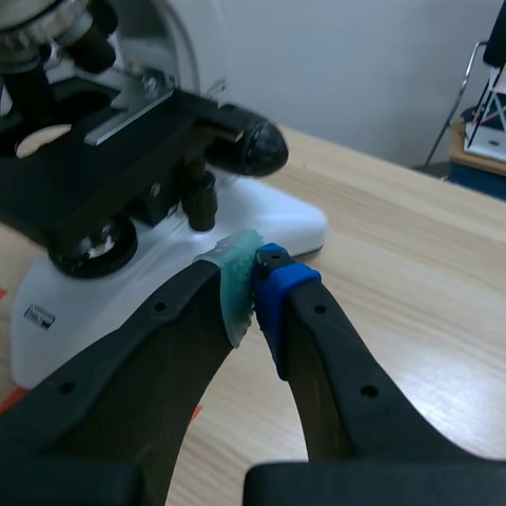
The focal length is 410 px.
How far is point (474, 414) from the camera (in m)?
0.334
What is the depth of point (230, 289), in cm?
11.2
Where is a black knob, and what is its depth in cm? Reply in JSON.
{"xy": [259, 153], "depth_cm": 31.9}
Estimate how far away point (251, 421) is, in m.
0.318
